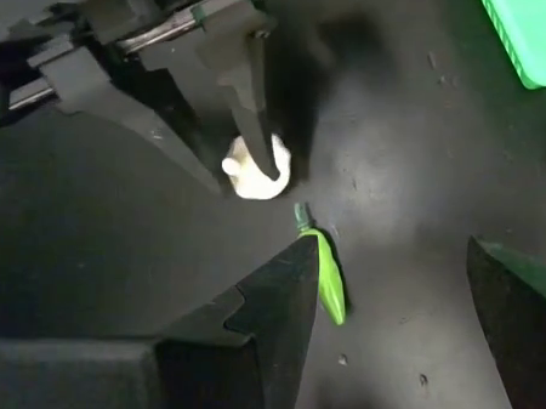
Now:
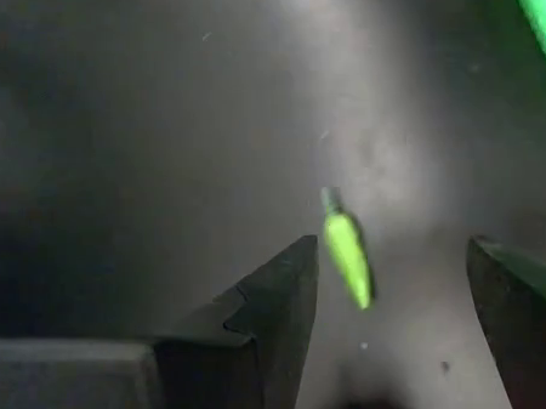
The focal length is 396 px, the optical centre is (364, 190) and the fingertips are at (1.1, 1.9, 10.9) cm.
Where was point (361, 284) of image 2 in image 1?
[336, 299]
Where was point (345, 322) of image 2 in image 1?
[322, 337]
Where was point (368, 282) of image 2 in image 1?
[342, 297]
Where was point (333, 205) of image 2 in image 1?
[305, 220]
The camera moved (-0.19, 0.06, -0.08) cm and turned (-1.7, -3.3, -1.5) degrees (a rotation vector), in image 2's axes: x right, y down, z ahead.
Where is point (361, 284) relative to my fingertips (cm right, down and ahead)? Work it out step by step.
Same point in image 1: (336, 299)
Lens distortion: small
Corrected for the turn = (336, 299) rotated by (1.7, 3.3, 1.5) degrees = (356, 286)
Disparity in x = 356 - 361 = -5 px, too small to triangulate
Depth ≈ 21.3 cm
Right of the camera = (x - centre x) · depth / focal length = (361 - 364) · 21.3 / 396 = -0.2 cm
Down from the camera = (y - centre y) · depth / focal length = (284 - 190) · 21.3 / 396 = 5.1 cm
From the fingertips = (right, down, depth) - fingertips = (-0.2, 5.1, 21.3) - (1.1, 1.9, 10.9) = (-1.3, 3.2, 10.4) cm
Between the fingers? no
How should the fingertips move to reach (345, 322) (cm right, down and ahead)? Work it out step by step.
Same point in image 1: (322, 337)
Lens distortion: small
Corrected for the turn = (322, 337) rotated by (1.7, 3.3, 1.5) degrees = (342, 322)
Disparity in x = 342 - 345 = -3 px, too small to triangulate
Depth ≈ 22.5 cm
Right of the camera = (x - centre x) · depth / focal length = (345 - 364) · 22.5 / 396 = -1.1 cm
Down from the camera = (y - centre y) · depth / focal length = (322 - 190) · 22.5 / 396 = 7.5 cm
From the fingertips = (right, down, depth) - fingertips = (-1.1, 7.5, 22.5) - (1.1, 1.9, 10.9) = (-2.2, 5.6, 11.6) cm
Between the fingers? no
